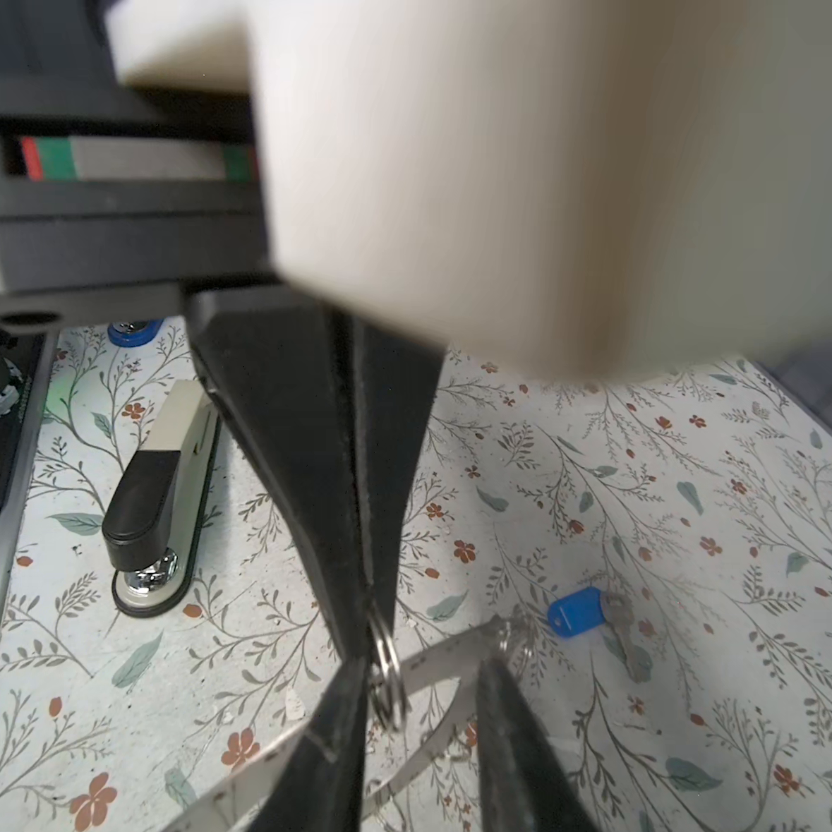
Question: Panning which way, left or right, would carry the stapler at [155, 513] out of view before it ever reaches the centre?
Answer: Right

Question: To move the view from the stapler at [155, 513] over to the blue-tagged key at [574, 612], should the camera pan right or left?
Answer: Right

